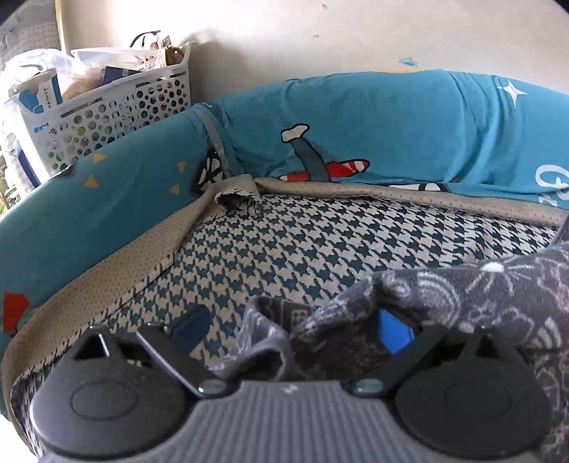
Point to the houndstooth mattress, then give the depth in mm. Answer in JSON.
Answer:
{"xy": [320, 242], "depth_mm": 284}

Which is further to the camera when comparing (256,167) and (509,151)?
(256,167)

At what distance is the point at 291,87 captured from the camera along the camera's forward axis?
36.6 centimetres

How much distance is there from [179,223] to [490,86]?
0.47 metres

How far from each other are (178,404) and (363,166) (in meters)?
0.36

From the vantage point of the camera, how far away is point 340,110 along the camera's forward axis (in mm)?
342

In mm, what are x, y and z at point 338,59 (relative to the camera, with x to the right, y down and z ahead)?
(82, -319, 372)

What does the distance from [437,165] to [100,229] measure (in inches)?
18.01

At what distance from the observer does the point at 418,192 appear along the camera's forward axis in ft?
0.98

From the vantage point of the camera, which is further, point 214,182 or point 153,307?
point 214,182

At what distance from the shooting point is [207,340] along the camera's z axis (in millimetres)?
205

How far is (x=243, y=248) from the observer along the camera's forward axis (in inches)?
11.82

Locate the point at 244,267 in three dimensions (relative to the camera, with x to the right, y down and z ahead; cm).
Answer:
(-4.8, 2.3, 27.2)

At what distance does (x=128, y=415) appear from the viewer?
0.04 meters

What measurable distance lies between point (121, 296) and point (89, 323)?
2.13 inches

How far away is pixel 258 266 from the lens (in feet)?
0.88

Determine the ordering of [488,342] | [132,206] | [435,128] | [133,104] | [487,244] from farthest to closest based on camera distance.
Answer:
[133,104] → [132,206] → [435,128] → [487,244] → [488,342]

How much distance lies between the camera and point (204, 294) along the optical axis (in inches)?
9.80
